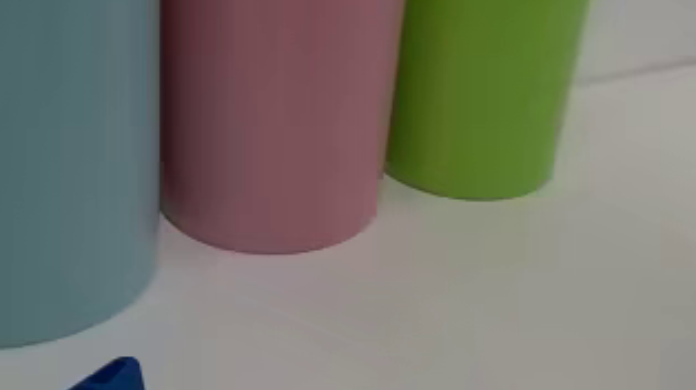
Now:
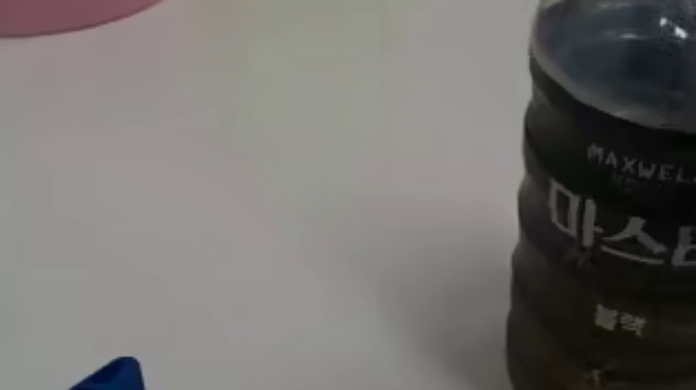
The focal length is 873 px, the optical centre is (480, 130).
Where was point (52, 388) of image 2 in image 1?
out of view
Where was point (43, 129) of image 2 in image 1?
[261, 347]
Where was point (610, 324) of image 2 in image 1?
out of view
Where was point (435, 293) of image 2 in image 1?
out of view
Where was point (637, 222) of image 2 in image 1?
out of view
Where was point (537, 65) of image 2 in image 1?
out of view
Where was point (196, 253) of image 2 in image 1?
out of view
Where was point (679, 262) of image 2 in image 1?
out of view
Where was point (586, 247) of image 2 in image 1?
out of view
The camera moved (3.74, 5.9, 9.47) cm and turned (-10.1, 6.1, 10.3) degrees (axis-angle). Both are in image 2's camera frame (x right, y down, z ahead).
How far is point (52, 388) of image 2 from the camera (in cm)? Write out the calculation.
Same point in image 1: out of view, so can't triangulate
Estimated depth ~ 26.5 cm
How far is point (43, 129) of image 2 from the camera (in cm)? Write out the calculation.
Same point in image 1: (261, 347)
Lens distortion: small
Corrected for the turn = (261, 347) rotated by (10.1, -6.1, -10.3) degrees = (197, 237)
Disparity in x = 197 - 43 = 154 px
Pixels from centre = 197 - 480 = -283 px
Depth = (focal length * move right - pixels from centre * move ahead) / disparity = (873 * 3.74 - (-283) * 9.47) / 154 = (3265.02 - (-2680.01)) / 154 = 5945.03 / 154 = 38.6 cm
